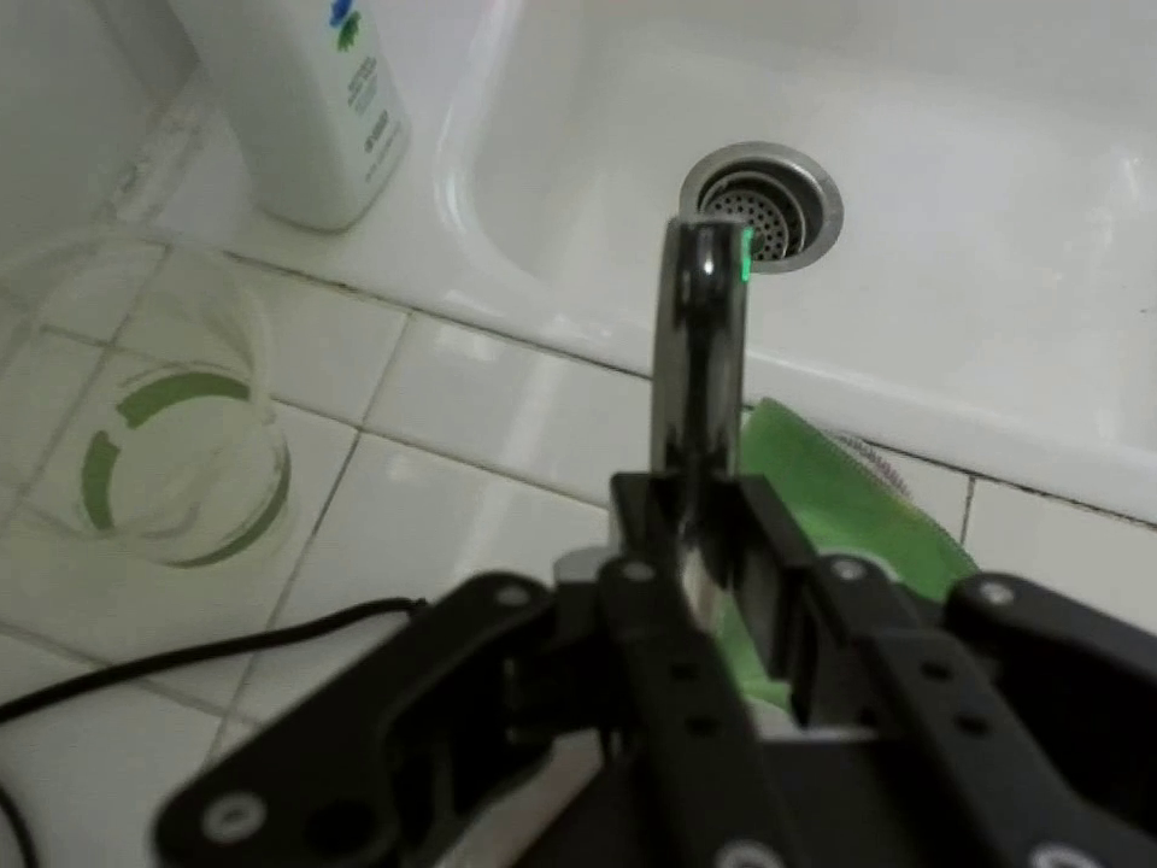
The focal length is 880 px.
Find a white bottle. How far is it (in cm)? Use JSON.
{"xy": [287, 50], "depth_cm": 29.2}
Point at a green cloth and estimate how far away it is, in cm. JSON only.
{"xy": [855, 516], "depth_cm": 31.3}
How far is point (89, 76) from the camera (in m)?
0.350
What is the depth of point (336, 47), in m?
0.310
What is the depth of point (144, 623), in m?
0.315
